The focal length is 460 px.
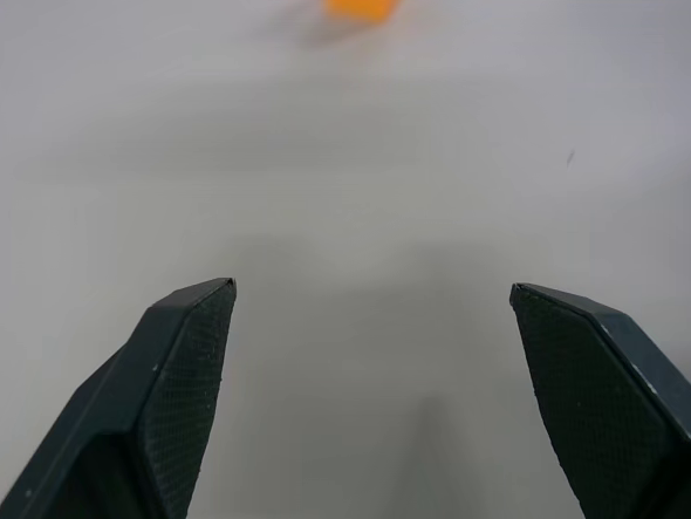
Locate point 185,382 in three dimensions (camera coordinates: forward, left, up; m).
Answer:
(0.069, 0.024, -0.019)

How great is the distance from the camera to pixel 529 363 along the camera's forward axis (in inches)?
3.62

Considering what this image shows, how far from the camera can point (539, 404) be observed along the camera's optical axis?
0.286 feet

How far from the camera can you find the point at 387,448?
0.318ft

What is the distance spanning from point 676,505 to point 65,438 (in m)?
0.077

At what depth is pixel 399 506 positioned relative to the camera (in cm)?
9.1

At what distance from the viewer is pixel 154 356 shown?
0.208 feet

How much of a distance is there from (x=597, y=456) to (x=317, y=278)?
7.3cm

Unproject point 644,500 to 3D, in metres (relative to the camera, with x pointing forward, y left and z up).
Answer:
(0.060, -0.040, -0.032)

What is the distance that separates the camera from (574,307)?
76 millimetres

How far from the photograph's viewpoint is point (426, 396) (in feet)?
0.334

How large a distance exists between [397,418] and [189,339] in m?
0.051

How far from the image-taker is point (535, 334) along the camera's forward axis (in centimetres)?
9.0

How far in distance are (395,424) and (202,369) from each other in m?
0.045

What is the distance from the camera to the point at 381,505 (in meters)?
0.091

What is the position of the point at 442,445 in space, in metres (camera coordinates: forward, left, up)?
(0.097, -0.021, -0.040)
